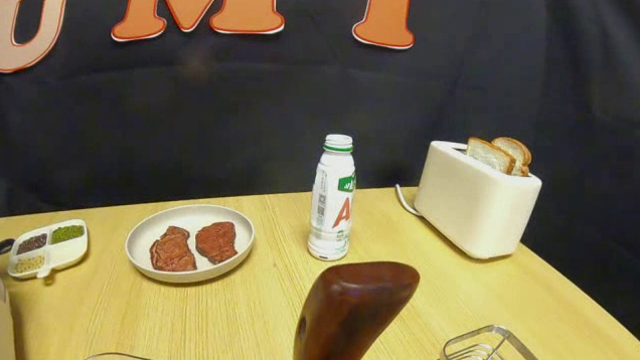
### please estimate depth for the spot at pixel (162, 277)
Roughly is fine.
37 centimeters, roughly.

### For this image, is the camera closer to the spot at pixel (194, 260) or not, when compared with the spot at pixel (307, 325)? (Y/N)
N.

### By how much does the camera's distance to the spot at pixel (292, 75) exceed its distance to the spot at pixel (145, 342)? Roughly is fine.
37 centimeters.

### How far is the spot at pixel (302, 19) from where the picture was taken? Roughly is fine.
It's roughly 60 centimeters from the lens.

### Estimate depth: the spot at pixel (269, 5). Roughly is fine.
Depth: 57 centimeters.

